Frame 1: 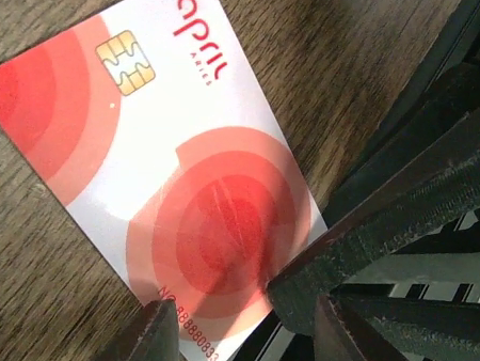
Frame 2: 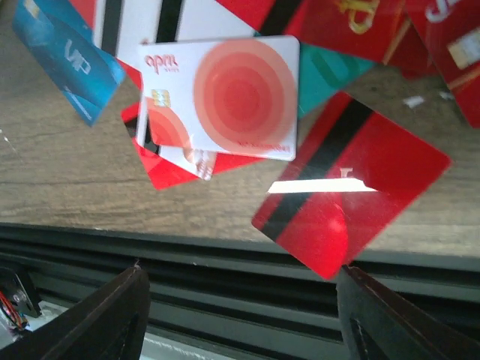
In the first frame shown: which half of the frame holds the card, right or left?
left
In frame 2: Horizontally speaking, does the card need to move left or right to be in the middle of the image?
left
